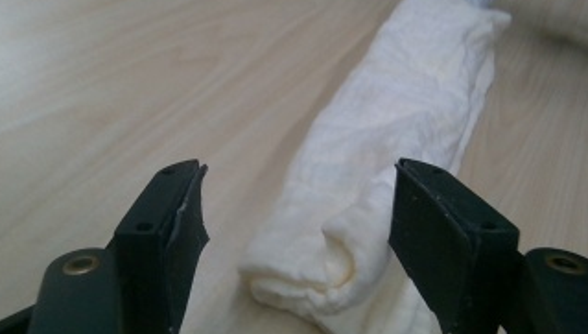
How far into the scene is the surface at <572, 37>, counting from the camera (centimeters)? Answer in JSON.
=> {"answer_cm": 38.9}
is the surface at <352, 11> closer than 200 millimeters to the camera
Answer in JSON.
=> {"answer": false}
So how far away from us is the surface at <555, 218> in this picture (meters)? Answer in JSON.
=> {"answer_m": 0.227}
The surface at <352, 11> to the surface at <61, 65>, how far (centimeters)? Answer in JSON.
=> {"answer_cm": 20.8}
